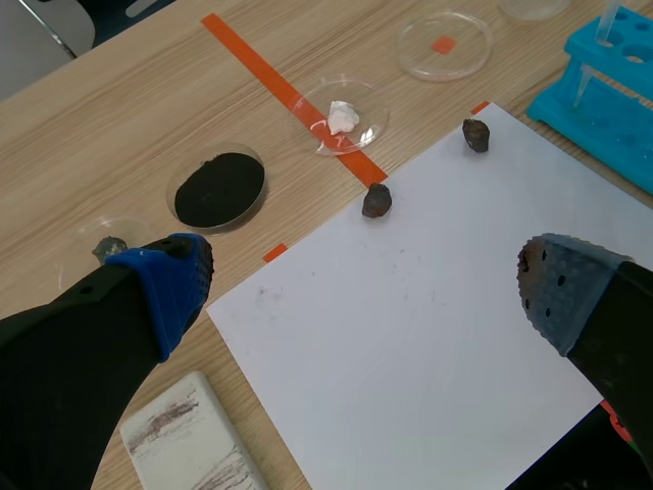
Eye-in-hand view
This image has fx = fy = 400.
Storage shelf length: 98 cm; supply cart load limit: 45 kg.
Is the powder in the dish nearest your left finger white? No, it's black.
Where along the depth axis is the small dish at column 79, row 233, counting from the camera (centimetres)? Number only. 36
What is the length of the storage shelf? The storage shelf is 98 cm long.
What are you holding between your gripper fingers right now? Nothing.
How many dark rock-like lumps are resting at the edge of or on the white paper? There are two dark lumps on the paper.
